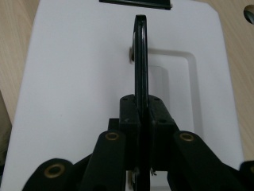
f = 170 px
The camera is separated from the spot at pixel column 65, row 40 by 142 mm.
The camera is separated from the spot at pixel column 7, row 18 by 298 mm.
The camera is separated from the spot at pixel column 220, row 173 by 52 mm.
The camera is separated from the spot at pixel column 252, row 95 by 331 mm.
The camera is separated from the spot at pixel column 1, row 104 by 350 mm.
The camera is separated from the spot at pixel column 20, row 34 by 296 mm.
